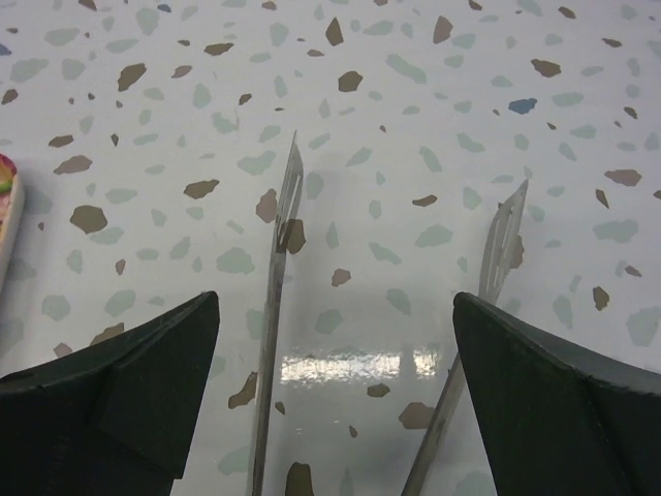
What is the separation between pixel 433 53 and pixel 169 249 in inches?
8.29

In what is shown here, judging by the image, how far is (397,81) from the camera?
26.1cm

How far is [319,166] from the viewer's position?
0.23 metres

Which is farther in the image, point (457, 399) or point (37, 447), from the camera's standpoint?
point (457, 399)

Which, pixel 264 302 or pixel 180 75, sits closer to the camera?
pixel 264 302

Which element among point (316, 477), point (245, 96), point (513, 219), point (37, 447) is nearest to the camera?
point (37, 447)

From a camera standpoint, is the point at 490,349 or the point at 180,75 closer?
the point at 490,349

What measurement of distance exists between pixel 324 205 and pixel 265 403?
4.19 inches

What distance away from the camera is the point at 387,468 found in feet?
0.58

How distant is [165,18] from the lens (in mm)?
279

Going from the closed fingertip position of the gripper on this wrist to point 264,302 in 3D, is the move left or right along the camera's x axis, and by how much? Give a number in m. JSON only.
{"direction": "left", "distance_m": 0.035}

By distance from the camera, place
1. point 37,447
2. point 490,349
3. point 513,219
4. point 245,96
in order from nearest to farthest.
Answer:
point 37,447
point 490,349
point 513,219
point 245,96

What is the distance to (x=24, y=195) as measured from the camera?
0.708 feet

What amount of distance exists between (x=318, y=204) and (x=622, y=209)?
17.2 cm

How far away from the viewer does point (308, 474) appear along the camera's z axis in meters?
0.17

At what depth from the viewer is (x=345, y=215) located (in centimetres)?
22.3

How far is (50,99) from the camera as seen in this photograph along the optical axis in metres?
0.25

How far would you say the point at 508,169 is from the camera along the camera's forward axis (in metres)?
0.24

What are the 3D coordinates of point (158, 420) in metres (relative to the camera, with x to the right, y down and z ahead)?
(-0.045, 0.041, 0.101)

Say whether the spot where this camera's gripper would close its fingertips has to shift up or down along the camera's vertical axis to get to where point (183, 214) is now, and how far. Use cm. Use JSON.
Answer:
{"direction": "up", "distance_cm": 4.0}

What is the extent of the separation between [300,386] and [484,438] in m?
0.09

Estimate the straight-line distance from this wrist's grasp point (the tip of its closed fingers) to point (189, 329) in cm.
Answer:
5.2

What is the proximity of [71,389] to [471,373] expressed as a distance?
0.11 m

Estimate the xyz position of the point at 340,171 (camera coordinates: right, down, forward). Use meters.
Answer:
(0.001, -0.048, 0.234)

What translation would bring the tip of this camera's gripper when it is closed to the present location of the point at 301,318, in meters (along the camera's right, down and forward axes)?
(-0.017, 0.014, 0.051)

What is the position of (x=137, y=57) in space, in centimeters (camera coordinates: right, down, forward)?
(-13.2, -13.0, 26.5)

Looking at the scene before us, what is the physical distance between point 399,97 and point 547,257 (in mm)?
131
